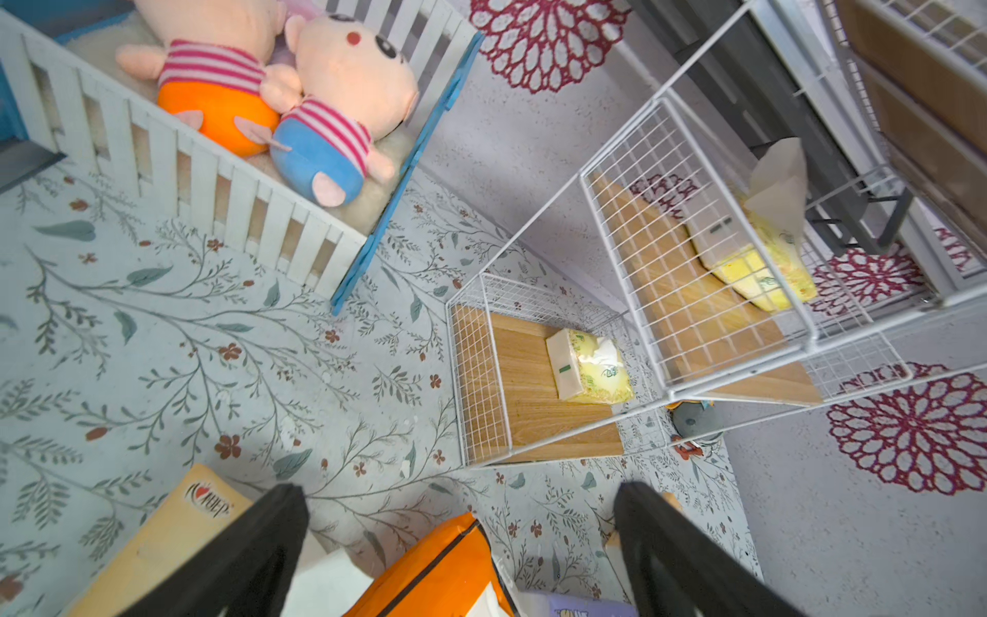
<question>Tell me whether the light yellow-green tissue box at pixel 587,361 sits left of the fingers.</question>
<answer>No.</answer>
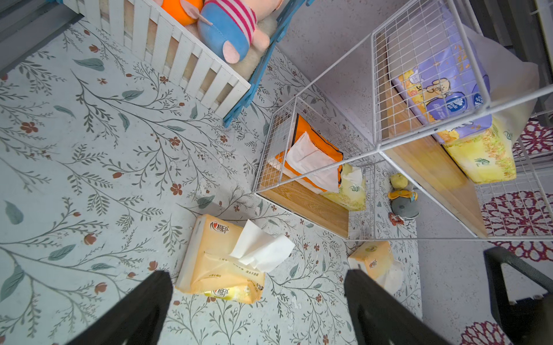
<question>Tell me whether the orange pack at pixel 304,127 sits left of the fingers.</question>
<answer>No.</answer>
